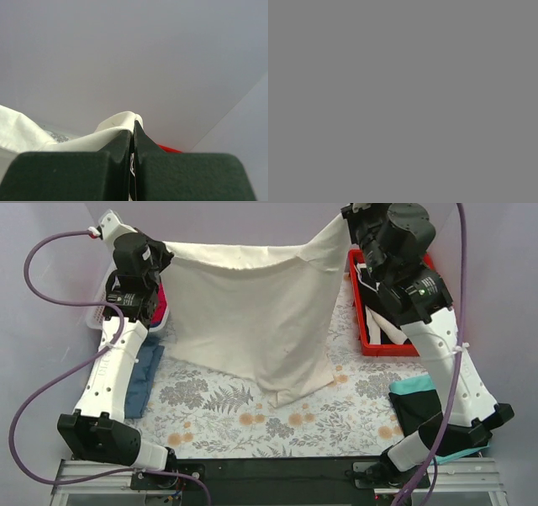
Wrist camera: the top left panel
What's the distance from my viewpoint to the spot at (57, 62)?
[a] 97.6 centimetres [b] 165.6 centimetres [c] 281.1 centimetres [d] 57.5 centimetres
d

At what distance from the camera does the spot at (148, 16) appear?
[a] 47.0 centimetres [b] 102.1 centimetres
a

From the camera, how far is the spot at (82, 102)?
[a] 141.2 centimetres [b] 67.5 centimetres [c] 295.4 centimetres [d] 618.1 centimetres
b

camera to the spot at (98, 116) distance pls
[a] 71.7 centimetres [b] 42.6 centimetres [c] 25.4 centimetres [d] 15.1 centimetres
a

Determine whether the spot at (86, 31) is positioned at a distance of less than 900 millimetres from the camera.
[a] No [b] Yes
b

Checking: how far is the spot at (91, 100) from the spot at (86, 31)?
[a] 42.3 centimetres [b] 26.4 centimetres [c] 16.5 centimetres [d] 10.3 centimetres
b

